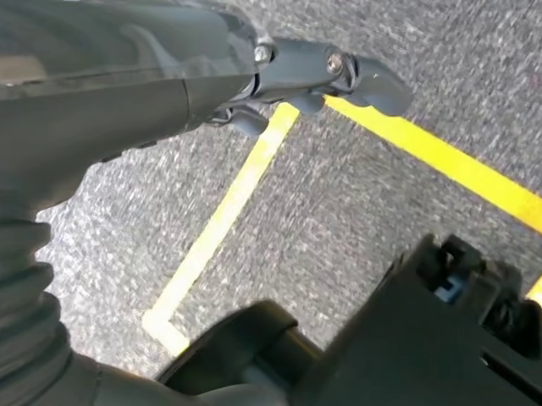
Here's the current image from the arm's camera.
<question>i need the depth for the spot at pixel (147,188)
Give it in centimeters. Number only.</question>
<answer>70.4</answer>
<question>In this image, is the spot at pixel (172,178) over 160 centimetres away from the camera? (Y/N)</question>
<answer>N</answer>
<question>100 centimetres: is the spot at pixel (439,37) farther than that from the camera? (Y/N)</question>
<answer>N</answer>
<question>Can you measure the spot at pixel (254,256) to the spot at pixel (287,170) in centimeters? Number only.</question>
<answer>15.7</answer>
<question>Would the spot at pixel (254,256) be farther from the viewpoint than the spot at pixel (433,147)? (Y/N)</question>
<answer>Y</answer>
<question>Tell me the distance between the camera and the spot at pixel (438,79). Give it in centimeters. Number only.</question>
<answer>54.5</answer>
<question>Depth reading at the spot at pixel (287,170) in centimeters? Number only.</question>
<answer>61.6</answer>
